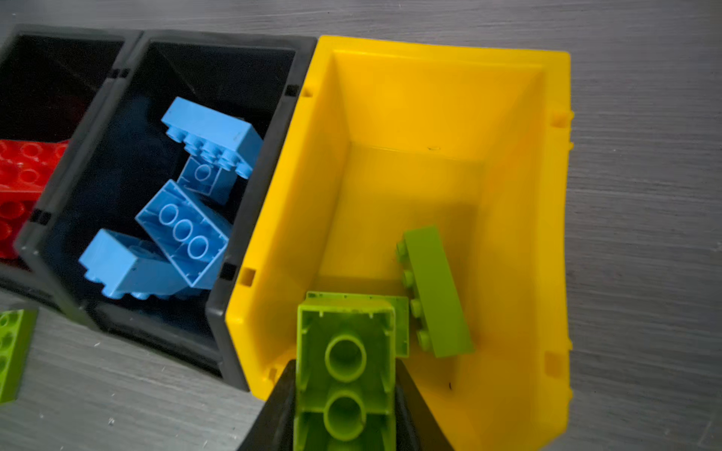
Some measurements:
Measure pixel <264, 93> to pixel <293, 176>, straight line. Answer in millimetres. 91mm
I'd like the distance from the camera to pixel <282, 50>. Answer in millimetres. 142mm
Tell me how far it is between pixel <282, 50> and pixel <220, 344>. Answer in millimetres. 147mm
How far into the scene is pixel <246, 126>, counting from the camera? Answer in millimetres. 155mm
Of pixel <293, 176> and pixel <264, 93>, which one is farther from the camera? Pixel <264, 93>
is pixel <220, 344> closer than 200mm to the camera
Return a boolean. True
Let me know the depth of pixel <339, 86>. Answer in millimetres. 146mm
